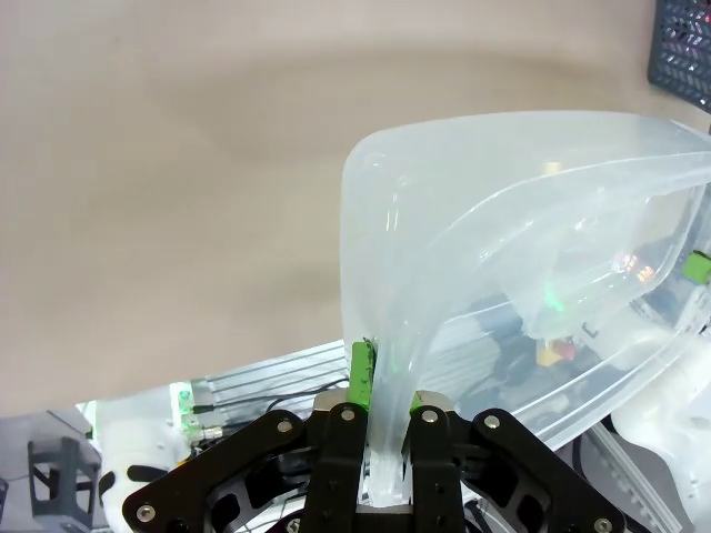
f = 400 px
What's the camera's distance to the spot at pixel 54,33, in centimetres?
18.3cm
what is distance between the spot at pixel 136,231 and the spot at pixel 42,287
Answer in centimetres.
11.0cm
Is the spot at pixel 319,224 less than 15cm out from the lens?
no
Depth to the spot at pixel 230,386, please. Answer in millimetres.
625mm
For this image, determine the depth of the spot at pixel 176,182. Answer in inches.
11.2in
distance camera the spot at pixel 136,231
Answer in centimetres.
29.3cm
